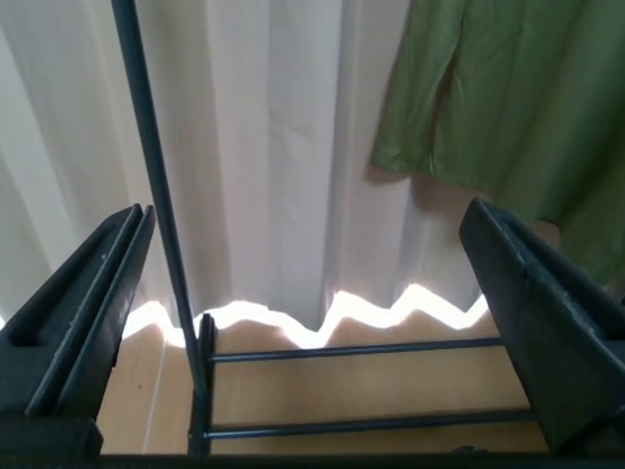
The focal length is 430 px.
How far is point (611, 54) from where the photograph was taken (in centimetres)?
46.2

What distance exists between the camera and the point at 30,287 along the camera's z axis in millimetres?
846

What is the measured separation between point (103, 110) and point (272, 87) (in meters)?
0.27

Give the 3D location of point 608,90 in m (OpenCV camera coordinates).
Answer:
(0.316, -0.154, 0.480)

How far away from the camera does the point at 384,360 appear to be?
2.973 ft

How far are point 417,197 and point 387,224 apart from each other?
0.08m

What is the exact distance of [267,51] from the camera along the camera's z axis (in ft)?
2.03

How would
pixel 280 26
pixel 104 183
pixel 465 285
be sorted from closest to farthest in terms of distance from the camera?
pixel 280 26 → pixel 104 183 → pixel 465 285

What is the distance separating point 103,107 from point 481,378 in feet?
2.81

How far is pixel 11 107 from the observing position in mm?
588

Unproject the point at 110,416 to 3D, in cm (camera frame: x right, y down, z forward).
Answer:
(-39.1, 35.2, 78.9)

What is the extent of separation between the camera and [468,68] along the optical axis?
565 mm

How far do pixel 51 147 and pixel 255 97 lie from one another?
33.0 cm

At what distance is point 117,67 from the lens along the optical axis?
22.45 inches

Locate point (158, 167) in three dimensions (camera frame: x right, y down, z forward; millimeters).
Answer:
(-183, -80, 492)

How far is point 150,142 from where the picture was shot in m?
0.47

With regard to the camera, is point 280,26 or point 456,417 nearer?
point 280,26

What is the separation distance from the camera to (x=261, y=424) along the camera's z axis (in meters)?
0.79

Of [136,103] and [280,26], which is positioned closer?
[136,103]

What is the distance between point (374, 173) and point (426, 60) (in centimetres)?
21.8

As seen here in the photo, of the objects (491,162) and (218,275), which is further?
(218,275)

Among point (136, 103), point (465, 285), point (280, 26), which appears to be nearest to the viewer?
point (136, 103)

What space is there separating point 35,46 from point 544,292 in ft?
2.19
